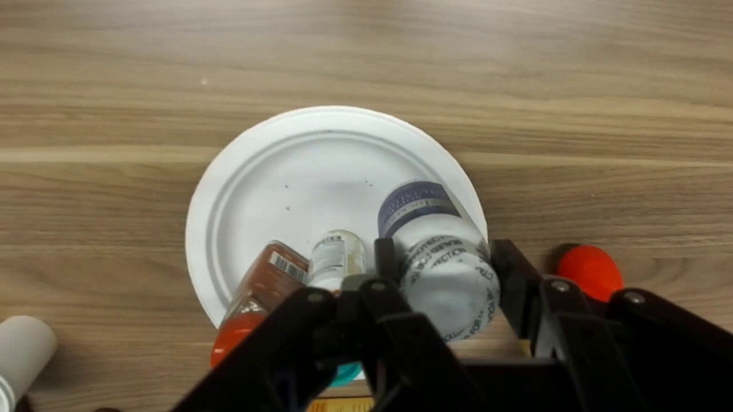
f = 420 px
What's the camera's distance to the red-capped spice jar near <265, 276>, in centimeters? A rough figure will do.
Around 27 cm.

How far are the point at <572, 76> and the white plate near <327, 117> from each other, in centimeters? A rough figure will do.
It's about 17 cm.

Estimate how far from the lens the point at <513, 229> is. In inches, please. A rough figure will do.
Its depth is about 13 in.

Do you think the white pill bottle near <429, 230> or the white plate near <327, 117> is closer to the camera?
The closer one is the white pill bottle.

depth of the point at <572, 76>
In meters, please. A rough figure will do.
The depth is 0.29 m.

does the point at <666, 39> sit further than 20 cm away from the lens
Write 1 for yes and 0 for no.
1

